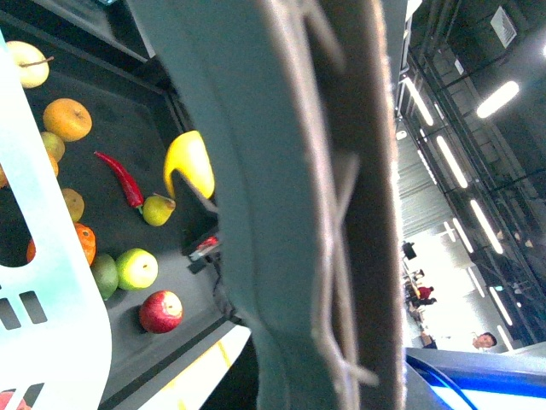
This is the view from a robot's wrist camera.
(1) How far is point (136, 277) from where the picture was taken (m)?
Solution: 0.624
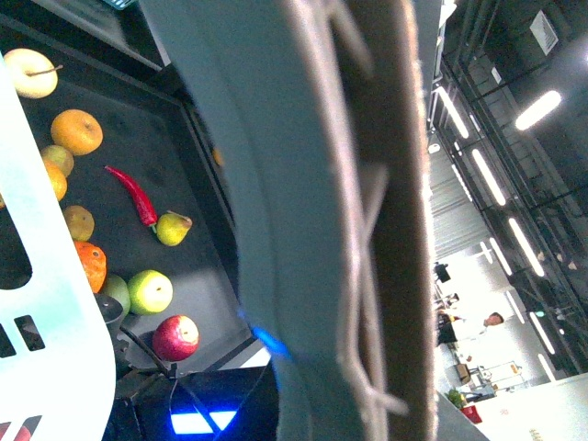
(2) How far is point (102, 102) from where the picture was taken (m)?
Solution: 0.814
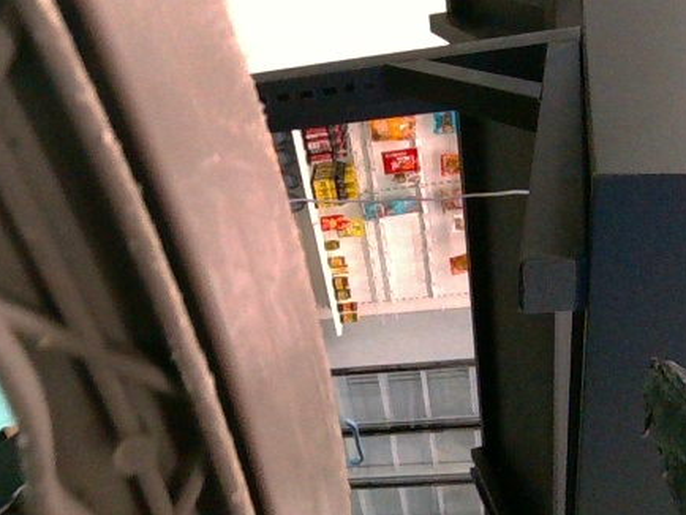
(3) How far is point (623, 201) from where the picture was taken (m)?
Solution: 0.265
